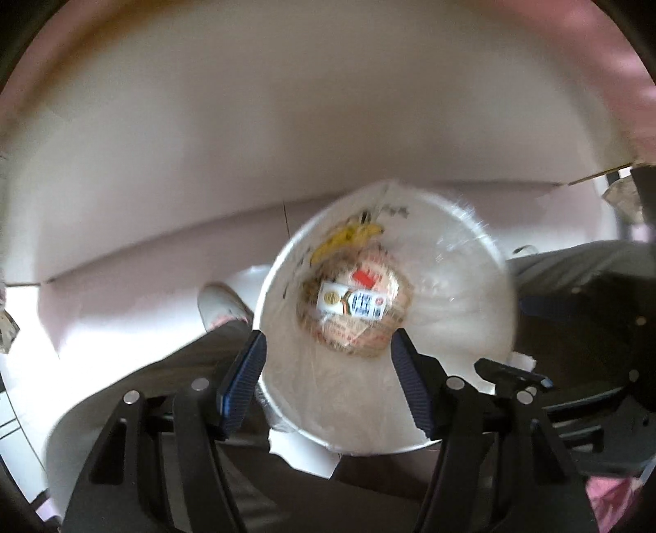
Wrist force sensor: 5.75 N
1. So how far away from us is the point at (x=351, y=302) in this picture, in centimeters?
45.4cm
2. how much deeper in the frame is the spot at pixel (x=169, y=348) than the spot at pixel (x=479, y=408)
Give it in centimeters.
36.9cm
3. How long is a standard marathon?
About 42.2 km
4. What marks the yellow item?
Dark brown or black patches
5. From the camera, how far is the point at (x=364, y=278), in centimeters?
46.1cm
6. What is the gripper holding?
Nothing, its jaws look empty
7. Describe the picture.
A wide-angle view looks down past black gripper jaws at a round, plastic-lined bin with a labelled, clear-wrapped item and a yellow banana-like thing inside, with a person's legs around it.
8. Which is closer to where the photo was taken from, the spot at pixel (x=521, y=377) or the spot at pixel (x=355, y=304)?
the spot at pixel (x=521, y=377)
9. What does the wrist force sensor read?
5.75 N
